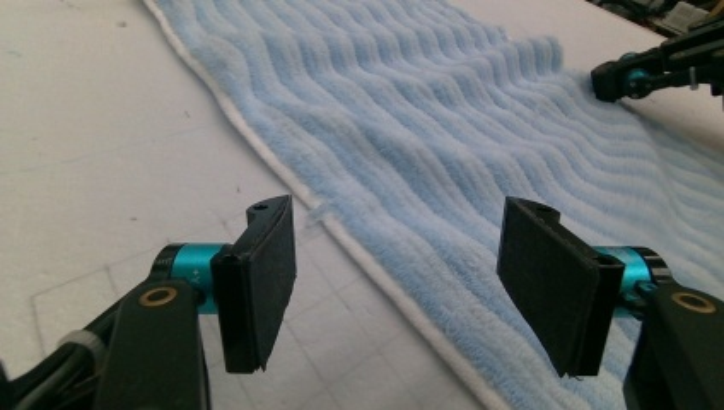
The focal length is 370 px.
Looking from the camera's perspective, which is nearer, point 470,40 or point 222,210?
point 222,210

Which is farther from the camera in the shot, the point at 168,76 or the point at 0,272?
the point at 168,76

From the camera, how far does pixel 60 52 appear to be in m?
0.20

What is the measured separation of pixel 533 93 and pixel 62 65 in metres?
0.29

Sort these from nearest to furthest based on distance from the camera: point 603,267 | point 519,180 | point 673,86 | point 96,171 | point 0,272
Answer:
point 603,267 < point 0,272 < point 96,171 < point 519,180 < point 673,86

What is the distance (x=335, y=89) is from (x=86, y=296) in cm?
16.0

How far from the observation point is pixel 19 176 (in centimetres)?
13.9

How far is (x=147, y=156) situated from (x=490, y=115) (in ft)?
0.63

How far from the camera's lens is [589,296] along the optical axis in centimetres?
6.8

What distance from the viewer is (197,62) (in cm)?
21.2

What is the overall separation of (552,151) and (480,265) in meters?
0.11

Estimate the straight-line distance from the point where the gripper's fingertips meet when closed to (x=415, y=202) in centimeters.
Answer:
5.8

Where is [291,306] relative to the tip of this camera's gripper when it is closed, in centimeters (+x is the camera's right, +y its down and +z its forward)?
(-3.3, 2.7, 1.1)

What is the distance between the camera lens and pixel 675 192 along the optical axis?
21.6cm

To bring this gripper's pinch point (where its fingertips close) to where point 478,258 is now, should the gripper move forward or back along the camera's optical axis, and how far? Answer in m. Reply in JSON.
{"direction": "forward", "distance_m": 0.039}

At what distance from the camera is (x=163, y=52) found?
214 mm

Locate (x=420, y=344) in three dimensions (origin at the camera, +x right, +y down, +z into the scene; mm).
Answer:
(20, 47, 124)

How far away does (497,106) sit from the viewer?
243 millimetres

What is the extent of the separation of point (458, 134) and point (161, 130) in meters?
0.15

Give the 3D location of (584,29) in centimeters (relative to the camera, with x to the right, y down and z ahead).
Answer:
(24.0, -18.9, 39.6)

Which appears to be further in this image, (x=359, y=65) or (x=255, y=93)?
(x=359, y=65)

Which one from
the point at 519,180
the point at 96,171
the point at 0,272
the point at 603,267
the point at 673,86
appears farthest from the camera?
the point at 673,86

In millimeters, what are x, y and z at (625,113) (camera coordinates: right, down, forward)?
(194, -68, 271)

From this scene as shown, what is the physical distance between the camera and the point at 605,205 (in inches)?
7.59

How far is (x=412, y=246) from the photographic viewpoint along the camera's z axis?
151mm

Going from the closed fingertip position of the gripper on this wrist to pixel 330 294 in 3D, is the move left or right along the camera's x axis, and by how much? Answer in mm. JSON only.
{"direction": "left", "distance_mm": 21}

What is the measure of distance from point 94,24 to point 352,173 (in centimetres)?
18.8
